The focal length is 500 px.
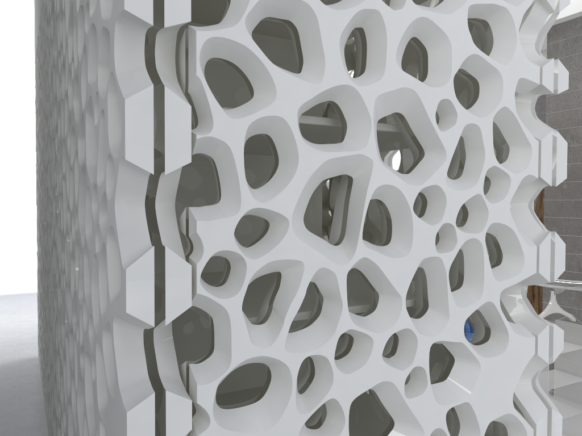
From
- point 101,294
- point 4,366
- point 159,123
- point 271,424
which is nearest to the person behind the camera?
point 159,123

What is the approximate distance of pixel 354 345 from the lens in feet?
3.91

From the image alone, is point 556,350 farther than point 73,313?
No

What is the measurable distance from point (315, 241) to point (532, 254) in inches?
27.6

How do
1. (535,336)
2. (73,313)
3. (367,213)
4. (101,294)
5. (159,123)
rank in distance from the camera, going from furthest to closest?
(367,213) > (73,313) > (535,336) > (101,294) > (159,123)

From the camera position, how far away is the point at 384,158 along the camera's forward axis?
2226 mm

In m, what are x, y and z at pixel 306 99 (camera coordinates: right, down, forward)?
(0.03, -0.25, 1.06)

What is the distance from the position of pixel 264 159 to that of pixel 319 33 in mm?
999

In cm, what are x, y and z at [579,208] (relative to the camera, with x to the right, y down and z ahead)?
(210, -7, 368)

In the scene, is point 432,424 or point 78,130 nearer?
point 432,424

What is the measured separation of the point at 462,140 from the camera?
1429 mm

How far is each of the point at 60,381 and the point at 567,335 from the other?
289cm

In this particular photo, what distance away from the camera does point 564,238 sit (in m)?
3.78

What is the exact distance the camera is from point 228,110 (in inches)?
40.3

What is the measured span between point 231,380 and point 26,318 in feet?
20.5

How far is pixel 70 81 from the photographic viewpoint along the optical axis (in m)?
1.86

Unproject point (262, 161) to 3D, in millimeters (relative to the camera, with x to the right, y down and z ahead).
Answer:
(-116, -229, 2043)

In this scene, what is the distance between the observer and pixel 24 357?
17.4 feet

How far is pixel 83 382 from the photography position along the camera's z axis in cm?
151

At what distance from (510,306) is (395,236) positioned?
56cm

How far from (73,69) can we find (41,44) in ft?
8.57

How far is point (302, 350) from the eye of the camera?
3.53ft
